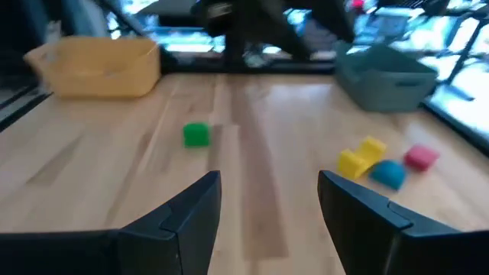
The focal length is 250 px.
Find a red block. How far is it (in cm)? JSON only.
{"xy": [420, 156], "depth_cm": 32.9}
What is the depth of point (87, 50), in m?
0.522
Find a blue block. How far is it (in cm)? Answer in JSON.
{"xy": [387, 173], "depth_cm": 30.4}
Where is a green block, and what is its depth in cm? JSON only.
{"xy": [195, 129], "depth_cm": 34.5}
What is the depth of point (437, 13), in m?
1.908
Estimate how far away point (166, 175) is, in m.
0.312
